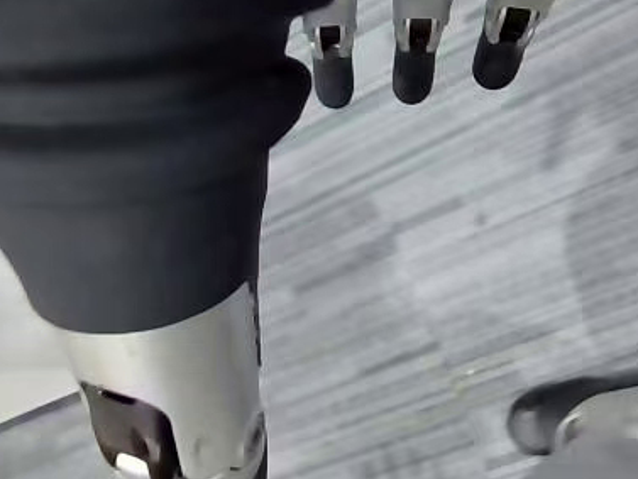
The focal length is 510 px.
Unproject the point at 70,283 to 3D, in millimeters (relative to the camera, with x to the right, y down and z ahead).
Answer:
(-32, 5, 68)

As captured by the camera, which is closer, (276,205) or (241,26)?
(241,26)

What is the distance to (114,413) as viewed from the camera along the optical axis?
0.084m

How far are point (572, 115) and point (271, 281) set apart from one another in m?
0.399

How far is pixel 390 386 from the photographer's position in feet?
1.835

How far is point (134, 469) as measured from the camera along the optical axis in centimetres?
9.5

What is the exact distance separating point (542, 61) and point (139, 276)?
0.605 m

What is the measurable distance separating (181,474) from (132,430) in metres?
0.016

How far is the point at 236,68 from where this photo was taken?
55mm

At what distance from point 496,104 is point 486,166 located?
0.253 feet

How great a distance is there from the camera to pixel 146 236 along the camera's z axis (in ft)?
0.209

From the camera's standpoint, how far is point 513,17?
138 millimetres

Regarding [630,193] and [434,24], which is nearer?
[434,24]

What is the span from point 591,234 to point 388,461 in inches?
12.57

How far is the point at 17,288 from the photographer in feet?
1.933

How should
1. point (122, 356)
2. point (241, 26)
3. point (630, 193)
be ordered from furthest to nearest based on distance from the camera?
1. point (630, 193)
2. point (122, 356)
3. point (241, 26)

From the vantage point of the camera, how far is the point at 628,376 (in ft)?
1.557

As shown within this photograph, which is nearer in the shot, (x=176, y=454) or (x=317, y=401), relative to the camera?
(x=176, y=454)

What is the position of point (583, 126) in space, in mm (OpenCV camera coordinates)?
(288, -124, 531)

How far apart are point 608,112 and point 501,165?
0.124 metres

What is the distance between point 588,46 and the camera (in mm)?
544

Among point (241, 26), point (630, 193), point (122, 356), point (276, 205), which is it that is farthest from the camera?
point (276, 205)

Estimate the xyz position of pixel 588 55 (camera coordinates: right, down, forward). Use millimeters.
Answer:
(303, -208, 542)
